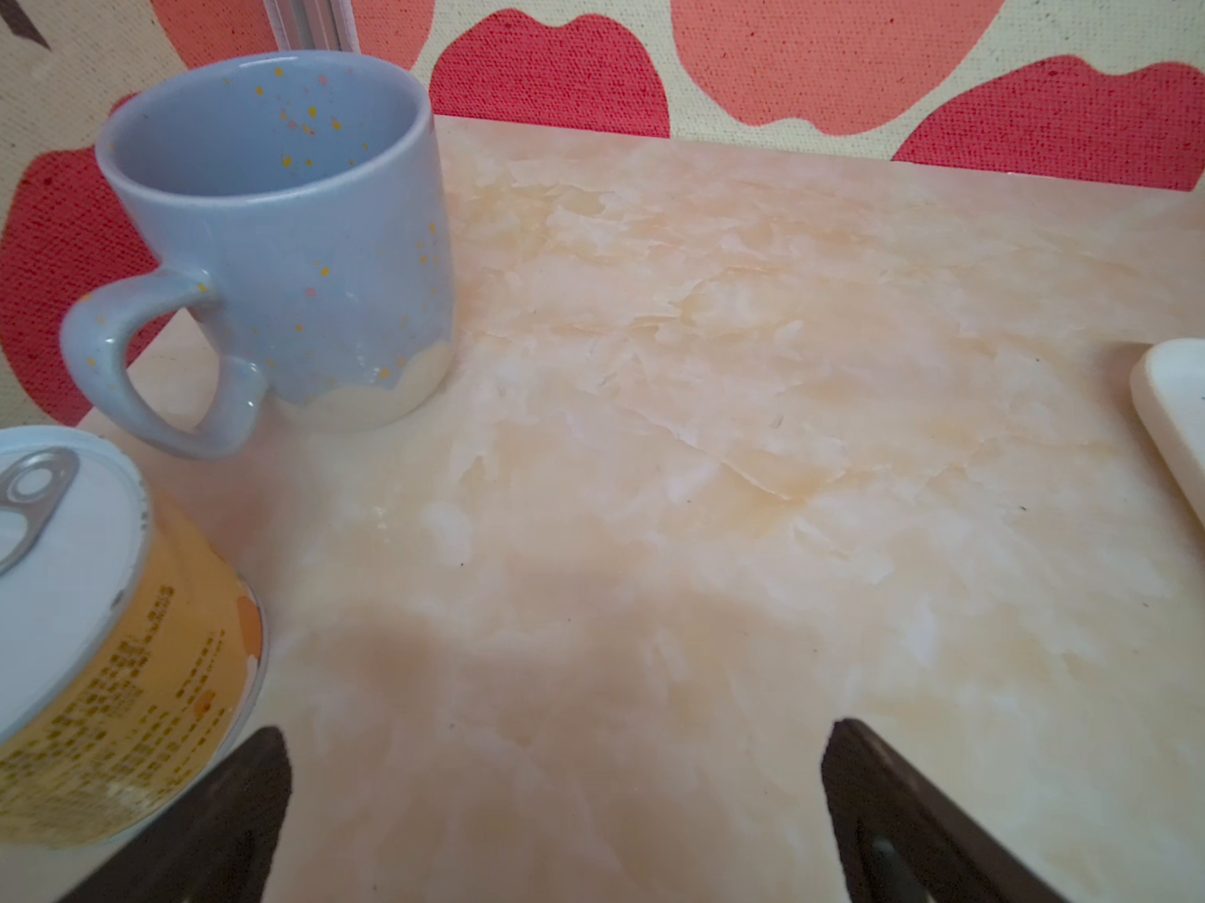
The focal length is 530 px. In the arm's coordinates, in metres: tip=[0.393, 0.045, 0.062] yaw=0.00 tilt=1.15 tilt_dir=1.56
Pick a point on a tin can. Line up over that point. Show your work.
Tin can: at (35, 627)
Spot straight below the gripper: (545, 795)
Gap right in the picture ~ -0.097 m
Gap up in the picture ~ 0.018 m
Picture right, in the arm's axes = (cos(yaw), sin(yaw)) = (cos(0.00), sin(0.00)) = (1.000, 0.000)
Picture up, in the arm's axes = (-sin(yaw), cos(yaw)) = (0.000, 1.000)
Move = gap right * picture right + gap up * picture up = -0.097 * (1.000, 0.000) + 0.018 * (0.000, 1.000) = (-0.097, 0.018) m
New position = tip + move = (0.393, 0.045) + (-0.097, 0.018) = (0.296, 0.063) m
Length of the move = sqrt((-0.097)**2 + 0.018**2) = 0.099 m
Already lined up (within 0.02 m)? 0.099 >= 0.02, so no
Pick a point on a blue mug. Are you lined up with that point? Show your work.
Blue mug: at (272, 172)
Spot straight below the gripper: (545, 795)
Gap right in the picture ~ -0.101 m
Gap up in the picture ~ 0.176 m
Picture right, in the arm's axes = (cos(yaw), sin(yaw)) = (cos(0.00), sin(0.00)) = (1.000, 0.000)
Picture up, in the arm's axes = (-sin(yaw), cos(yaw)) = (0.000, 1.000)
Move = gap right * picture right + gap up * picture up = -0.101 * (1.000, 0.000) + 0.176 * (0.000, 1.000) = (-0.101, 0.176) m
New position = tip + move = (0.393, 0.045) + (-0.101, 0.176) = (0.292, 0.221) m
Length of the move = sqrt((-0.101)**2 + 0.176**2) = 0.203 m
Lined up (within 0.02 m)? 0.203 >= 0.02, so no
